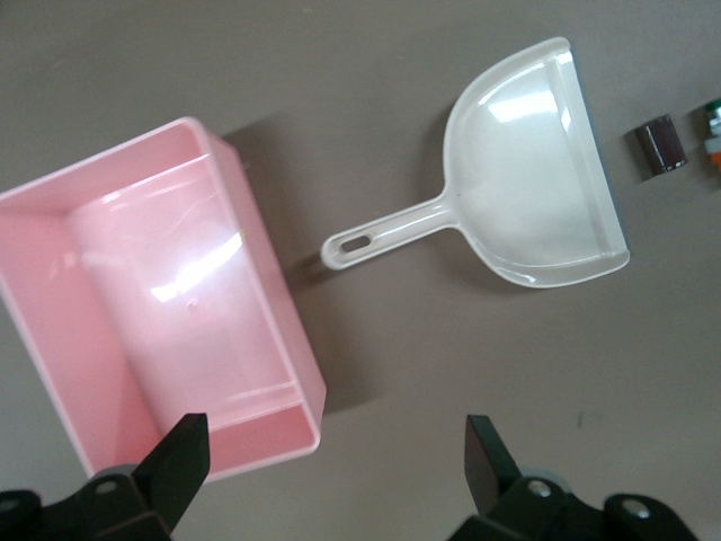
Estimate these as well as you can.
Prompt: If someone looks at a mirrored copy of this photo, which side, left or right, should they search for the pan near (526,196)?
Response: Left.

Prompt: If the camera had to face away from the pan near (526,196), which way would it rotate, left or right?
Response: Left.

